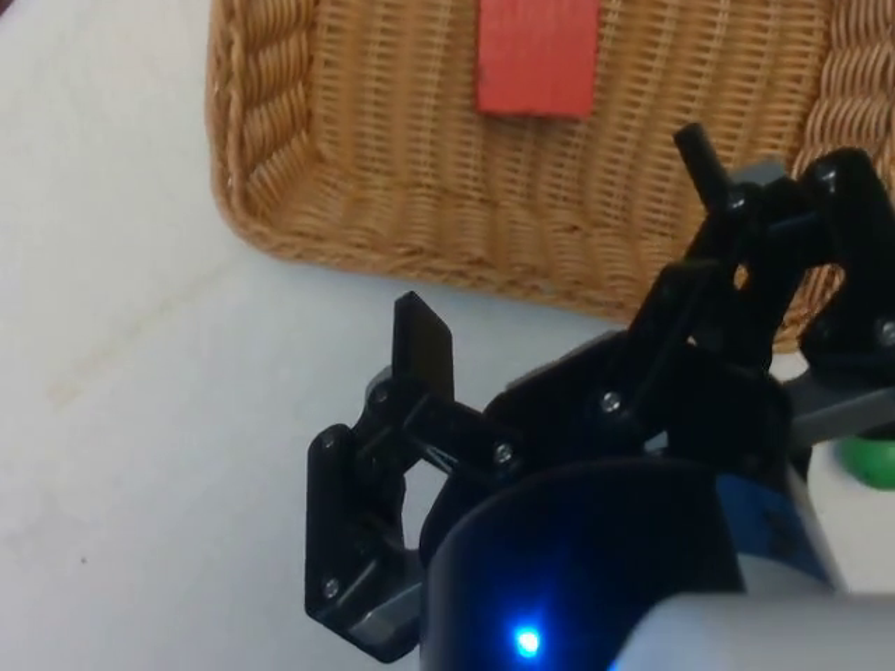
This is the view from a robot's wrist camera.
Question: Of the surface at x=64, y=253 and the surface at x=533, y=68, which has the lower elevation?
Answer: the surface at x=64, y=253

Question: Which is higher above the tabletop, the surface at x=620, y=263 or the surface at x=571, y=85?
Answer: the surface at x=571, y=85

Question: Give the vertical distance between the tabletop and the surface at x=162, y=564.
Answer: 0 mm

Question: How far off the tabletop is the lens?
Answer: 433 mm

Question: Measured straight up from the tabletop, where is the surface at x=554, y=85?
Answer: 68 mm

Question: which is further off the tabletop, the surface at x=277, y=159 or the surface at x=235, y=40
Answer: the surface at x=235, y=40

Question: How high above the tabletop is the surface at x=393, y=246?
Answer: 50 mm

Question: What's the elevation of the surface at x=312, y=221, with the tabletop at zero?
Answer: 42 mm

